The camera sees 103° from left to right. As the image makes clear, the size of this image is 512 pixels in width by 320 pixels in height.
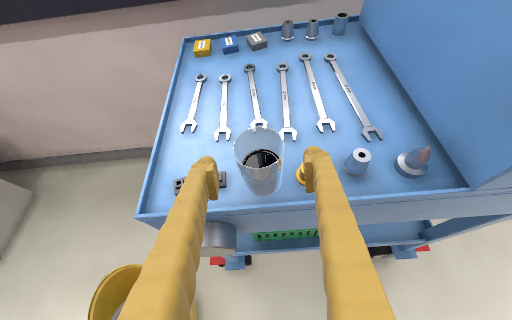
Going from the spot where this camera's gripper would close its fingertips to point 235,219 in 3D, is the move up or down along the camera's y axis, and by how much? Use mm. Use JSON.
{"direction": "down", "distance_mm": 83}

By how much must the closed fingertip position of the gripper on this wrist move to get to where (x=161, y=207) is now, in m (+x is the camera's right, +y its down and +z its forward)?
(-0.150, 0.062, 0.082)

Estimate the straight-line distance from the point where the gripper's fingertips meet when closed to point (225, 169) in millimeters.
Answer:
121

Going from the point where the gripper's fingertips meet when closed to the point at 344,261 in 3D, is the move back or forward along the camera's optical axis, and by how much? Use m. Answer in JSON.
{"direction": "back", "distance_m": 0.153}

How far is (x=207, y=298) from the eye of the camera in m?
0.932

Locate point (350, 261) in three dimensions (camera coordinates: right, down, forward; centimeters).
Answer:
(3.7, 4.0, 8.0)

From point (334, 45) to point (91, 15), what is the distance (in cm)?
80.5

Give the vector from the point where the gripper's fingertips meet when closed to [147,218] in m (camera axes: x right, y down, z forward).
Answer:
(-0.162, 0.075, 0.065)

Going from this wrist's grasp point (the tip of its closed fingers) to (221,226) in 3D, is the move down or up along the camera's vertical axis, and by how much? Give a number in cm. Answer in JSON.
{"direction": "down", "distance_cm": 9.4}

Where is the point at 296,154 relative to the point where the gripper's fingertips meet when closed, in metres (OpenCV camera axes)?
(0.063, -0.019, 0.109)

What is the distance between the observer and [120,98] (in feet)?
3.263

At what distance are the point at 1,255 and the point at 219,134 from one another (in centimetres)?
162.0

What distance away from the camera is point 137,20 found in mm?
719

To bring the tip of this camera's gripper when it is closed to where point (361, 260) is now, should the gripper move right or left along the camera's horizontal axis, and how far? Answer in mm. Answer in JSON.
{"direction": "right", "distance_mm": 36}

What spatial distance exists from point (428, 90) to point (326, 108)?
0.502ft

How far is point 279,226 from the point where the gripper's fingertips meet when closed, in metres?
0.181

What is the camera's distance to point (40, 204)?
1284 millimetres

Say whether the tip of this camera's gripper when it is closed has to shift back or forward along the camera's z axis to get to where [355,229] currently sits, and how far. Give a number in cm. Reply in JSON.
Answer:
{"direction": "back", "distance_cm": 13.6}

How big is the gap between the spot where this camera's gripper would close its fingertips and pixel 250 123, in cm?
17.6

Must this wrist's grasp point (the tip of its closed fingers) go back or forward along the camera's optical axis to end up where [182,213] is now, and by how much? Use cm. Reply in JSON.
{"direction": "back", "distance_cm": 10.5}
